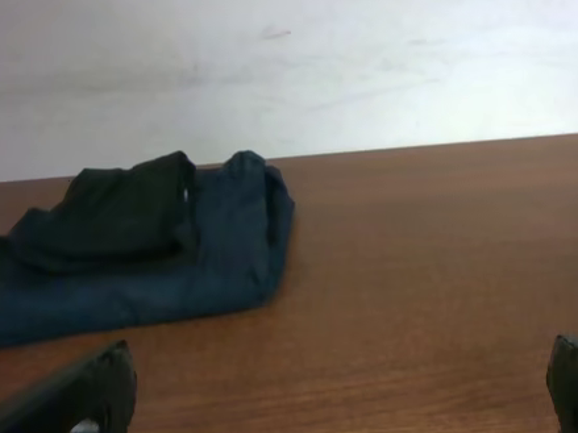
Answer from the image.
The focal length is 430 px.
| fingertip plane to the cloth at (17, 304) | 18.5 centimetres |
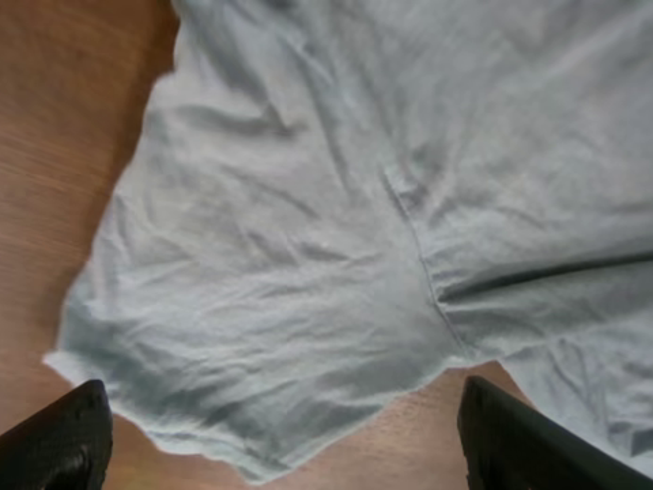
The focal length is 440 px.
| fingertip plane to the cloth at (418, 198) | 11.0 centimetres |
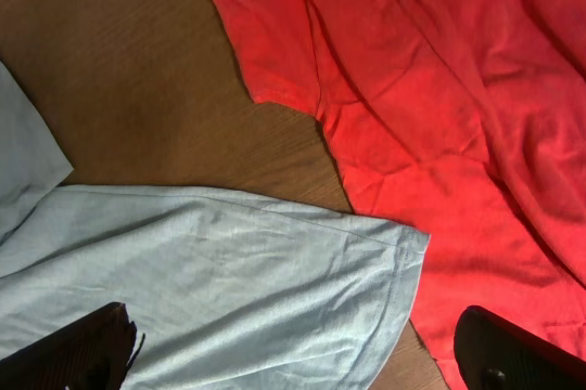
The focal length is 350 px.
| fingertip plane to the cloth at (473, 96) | 22.1 centimetres |
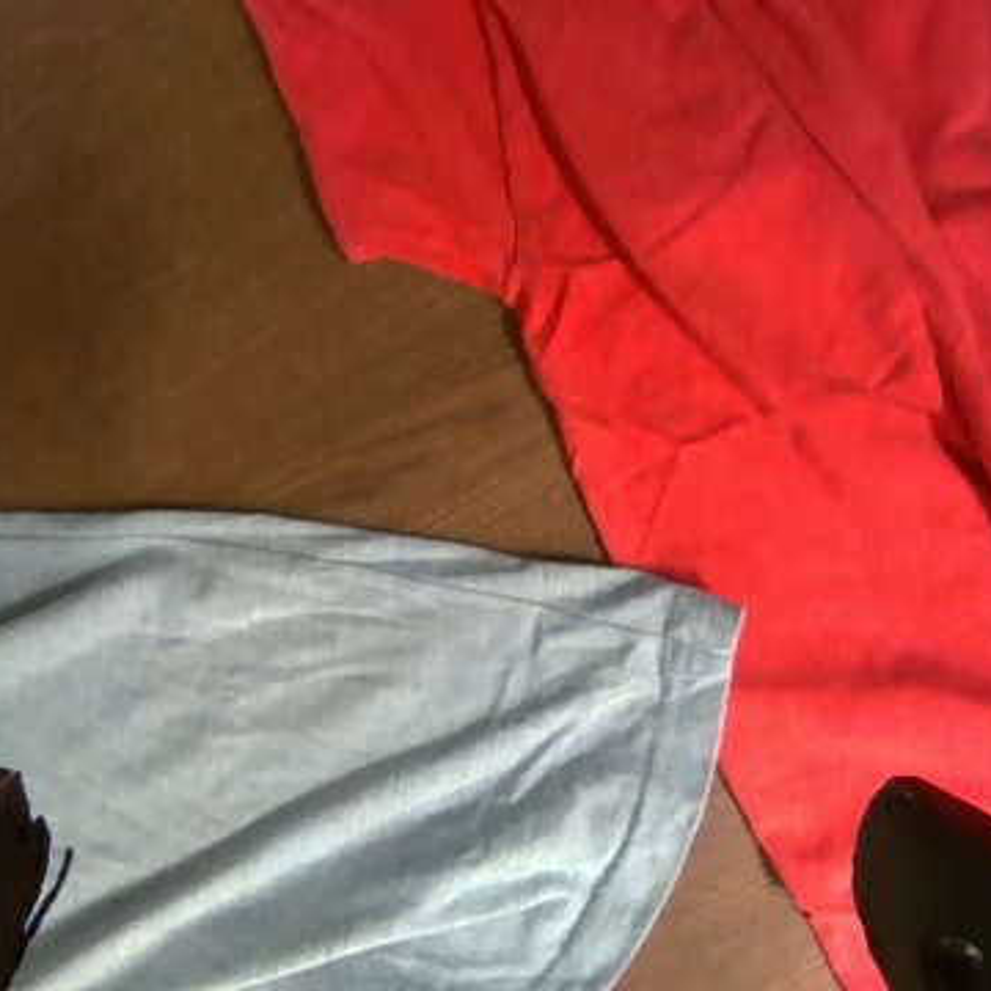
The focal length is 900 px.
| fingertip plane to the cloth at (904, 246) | 22.2 centimetres |
